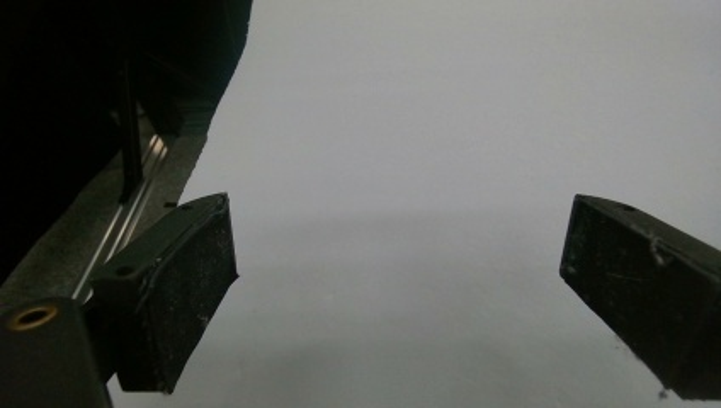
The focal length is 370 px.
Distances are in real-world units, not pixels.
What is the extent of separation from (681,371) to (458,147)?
0.143 metres

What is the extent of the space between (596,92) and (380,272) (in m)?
0.177

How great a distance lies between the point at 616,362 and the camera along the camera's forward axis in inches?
4.73

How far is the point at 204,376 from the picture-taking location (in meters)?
0.127

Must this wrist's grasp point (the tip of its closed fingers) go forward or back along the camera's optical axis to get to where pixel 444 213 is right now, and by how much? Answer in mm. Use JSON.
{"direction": "forward", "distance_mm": 54}

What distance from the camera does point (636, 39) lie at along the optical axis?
0.256 m

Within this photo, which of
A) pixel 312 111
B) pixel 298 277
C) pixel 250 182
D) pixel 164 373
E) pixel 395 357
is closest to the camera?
pixel 164 373

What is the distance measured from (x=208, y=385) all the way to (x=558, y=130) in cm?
20.3

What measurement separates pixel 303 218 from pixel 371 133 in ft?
0.221

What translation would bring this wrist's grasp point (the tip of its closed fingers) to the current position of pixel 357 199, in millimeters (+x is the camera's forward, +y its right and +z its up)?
(63, -11, 10)

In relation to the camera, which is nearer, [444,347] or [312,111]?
[444,347]

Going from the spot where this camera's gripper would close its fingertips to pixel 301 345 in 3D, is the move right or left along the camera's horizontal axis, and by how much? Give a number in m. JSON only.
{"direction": "left", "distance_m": 0.031}

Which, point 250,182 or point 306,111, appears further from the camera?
point 306,111

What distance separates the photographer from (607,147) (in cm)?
18.7

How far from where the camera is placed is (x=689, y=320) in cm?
6.5

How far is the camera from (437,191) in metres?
0.176

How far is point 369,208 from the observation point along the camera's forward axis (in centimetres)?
17.3

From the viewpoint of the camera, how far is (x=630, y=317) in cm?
7.8

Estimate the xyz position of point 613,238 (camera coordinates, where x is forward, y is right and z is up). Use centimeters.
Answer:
(8.1, 5.6, -0.8)

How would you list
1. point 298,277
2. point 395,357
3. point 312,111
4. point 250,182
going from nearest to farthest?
point 395,357 → point 298,277 → point 250,182 → point 312,111

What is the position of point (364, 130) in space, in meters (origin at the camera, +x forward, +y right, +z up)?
(0.210, 0.002, 0.042)

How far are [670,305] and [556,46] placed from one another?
0.790ft

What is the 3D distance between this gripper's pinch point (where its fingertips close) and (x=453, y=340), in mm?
49

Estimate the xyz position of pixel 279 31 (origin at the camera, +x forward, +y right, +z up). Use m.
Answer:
(0.294, -0.065, 0.138)

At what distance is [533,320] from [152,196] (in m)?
1.103

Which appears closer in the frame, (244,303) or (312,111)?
(244,303)

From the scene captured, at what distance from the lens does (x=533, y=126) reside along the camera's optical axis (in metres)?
0.202
